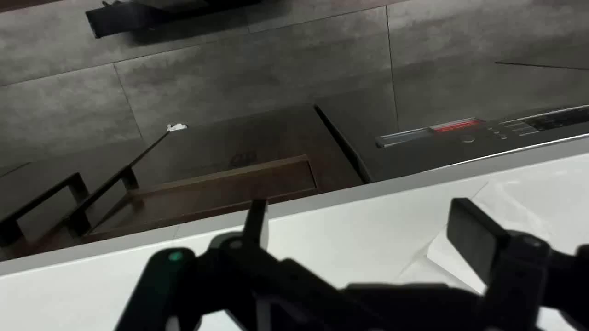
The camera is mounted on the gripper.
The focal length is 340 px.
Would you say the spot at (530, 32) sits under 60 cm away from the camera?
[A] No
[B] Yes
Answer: [A] No
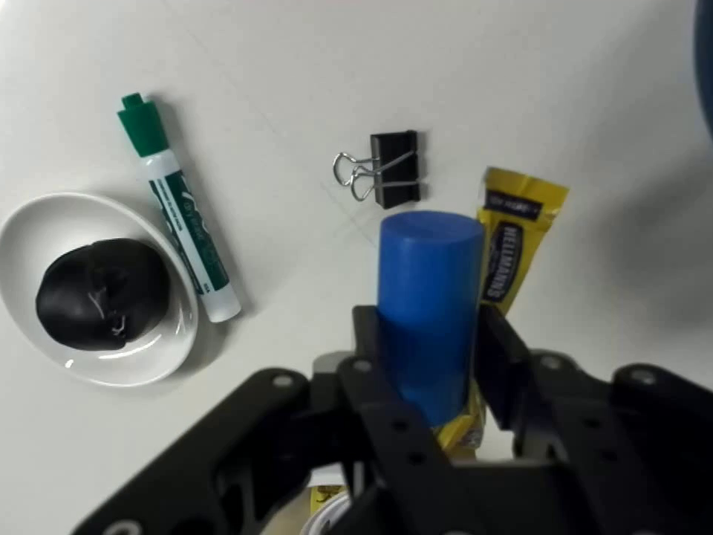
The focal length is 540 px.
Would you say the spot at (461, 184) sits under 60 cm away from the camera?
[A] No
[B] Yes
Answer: [B] Yes
